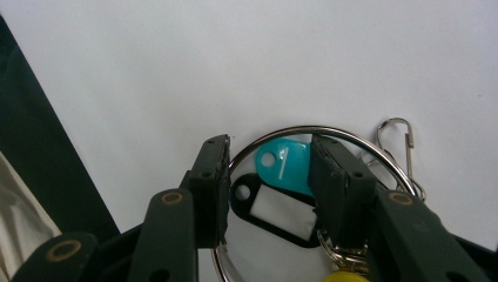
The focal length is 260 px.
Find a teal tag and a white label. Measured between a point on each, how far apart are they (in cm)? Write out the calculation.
Teal tag: at (288, 168), depth ≈ 11.3 cm
White label: at (276, 212), depth ≈ 11.9 cm
Gap across the image ≈ 2.1 cm
Depth gap = 11.9 − 11.3 = 0.6 cm
Straight-line distance = √(gap across the image² + depth gap²) = √(2.1² + 0.6²) = 2.2 cm
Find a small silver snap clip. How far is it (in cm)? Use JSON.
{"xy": [409, 141], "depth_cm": 11.2}
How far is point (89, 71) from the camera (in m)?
0.134
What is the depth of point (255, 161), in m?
0.118
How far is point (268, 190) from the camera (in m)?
0.119
